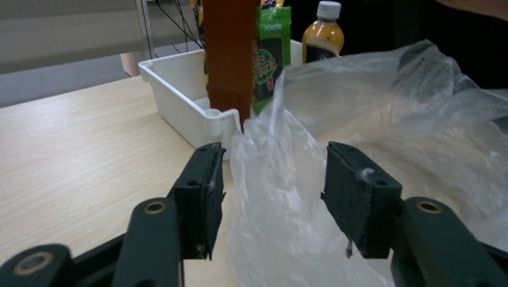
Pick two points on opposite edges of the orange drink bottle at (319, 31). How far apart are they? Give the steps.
True size ≈ 5.2 cm
Opposite edges: (304, 31), (342, 31)
Apparent size = 342 - 304 = 38 px
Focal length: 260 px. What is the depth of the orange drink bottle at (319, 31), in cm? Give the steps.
Depth = focal length · true size / apparent size = 260 · 5.2 / 38 = 35.6 cm
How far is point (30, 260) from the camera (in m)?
0.052
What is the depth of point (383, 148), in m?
0.359
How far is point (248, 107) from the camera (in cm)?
30.5
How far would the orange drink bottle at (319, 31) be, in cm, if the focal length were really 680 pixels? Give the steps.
Depth = focal length · true size / apparent size = 680 · 5.2 / 38 = 93.1 cm
